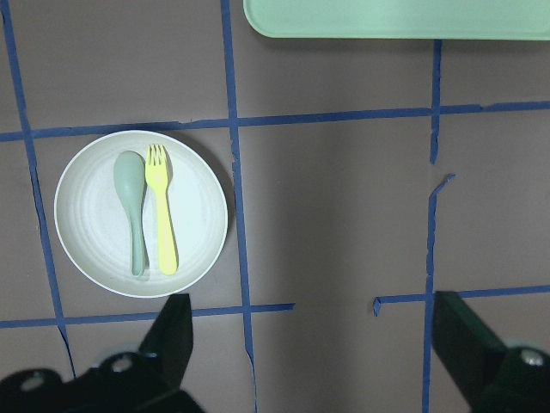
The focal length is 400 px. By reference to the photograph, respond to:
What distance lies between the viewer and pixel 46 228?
485 mm

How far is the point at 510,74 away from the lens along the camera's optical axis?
1.520 ft

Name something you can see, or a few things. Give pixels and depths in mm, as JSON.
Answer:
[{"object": "plate", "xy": [198, 214], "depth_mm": 486}]

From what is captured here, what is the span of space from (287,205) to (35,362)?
0.387 m

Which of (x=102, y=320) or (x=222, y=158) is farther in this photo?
(x=102, y=320)

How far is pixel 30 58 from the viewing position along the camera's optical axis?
440 mm

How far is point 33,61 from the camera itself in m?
0.441

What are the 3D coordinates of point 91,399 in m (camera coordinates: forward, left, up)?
(0.093, 0.044, -0.045)

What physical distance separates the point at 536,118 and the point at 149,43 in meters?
0.455

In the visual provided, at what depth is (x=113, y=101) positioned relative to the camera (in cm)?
45.5

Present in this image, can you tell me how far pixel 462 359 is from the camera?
11.9 centimetres

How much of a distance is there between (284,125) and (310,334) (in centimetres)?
27.1

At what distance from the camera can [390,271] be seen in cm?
51.3

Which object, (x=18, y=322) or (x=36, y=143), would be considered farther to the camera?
(x=18, y=322)

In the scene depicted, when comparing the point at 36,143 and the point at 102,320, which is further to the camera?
the point at 102,320

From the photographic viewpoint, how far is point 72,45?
0.439 m

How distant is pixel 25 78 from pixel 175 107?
167 mm

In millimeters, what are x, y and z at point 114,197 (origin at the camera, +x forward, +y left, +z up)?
(479, 200, 9)
